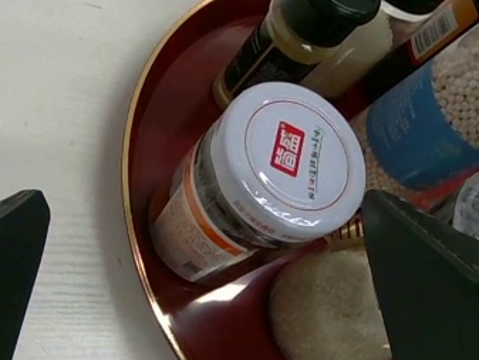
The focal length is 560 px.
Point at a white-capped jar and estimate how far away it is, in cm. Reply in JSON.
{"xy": [273, 177], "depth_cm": 19.5}
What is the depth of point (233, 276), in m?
0.28
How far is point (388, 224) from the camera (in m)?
0.13
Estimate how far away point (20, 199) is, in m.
0.14
